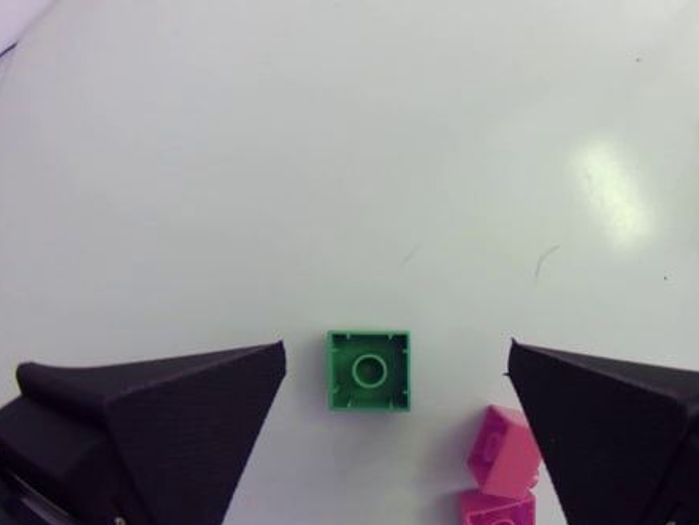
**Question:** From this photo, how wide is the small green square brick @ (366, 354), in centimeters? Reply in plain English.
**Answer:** The estimated width of the small green square brick @ (366, 354) is 3.1 cm.

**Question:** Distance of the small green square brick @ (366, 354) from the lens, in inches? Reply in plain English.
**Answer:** The camera sees the small green square brick @ (366, 354) at a depth of 5.2 in.

